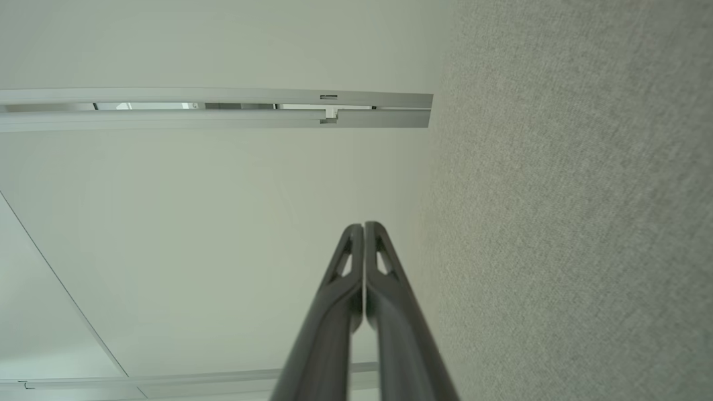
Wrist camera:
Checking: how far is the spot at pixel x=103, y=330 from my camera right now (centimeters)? The spot at pixel x=103, y=330 sits about 102.8 centimeters away.
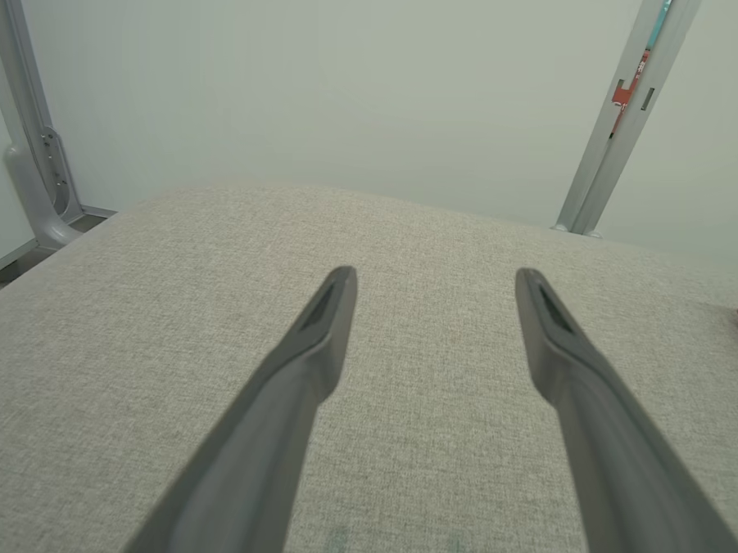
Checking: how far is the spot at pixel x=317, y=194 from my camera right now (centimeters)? The spot at pixel x=317, y=194 sits about 42.8 centimeters away.
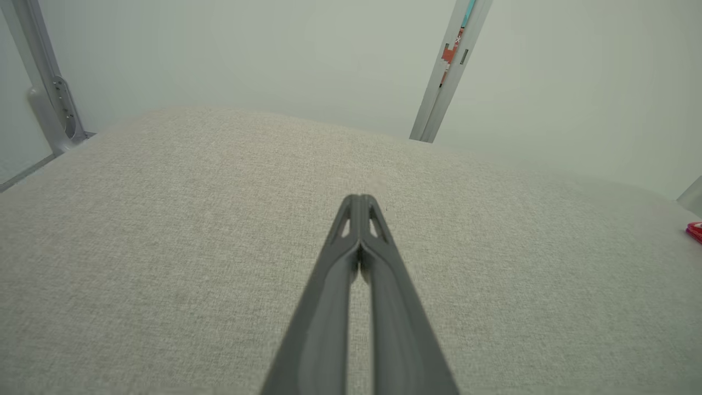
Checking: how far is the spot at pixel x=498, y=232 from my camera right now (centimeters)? The spot at pixel x=498, y=232 sits about 28.0 centimeters away.
